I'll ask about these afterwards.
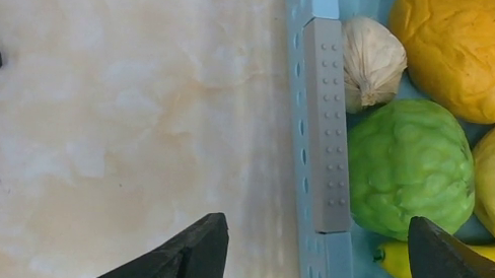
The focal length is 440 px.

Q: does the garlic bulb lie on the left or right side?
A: Right
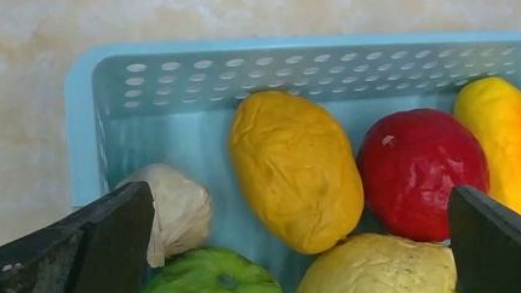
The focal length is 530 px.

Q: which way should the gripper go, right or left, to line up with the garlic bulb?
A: Left
